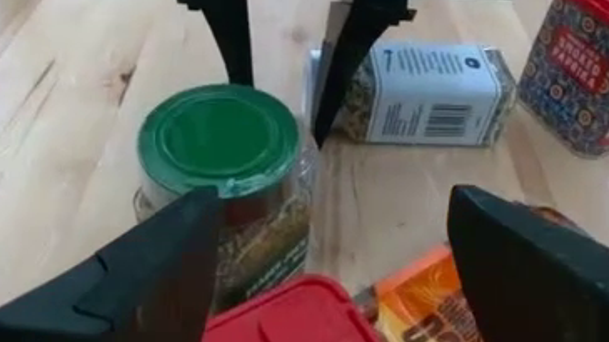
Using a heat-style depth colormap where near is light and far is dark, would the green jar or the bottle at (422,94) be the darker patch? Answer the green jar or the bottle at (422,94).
the bottle

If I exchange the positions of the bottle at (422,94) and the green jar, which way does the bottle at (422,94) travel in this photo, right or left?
left

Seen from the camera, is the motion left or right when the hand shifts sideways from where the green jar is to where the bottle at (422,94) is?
right

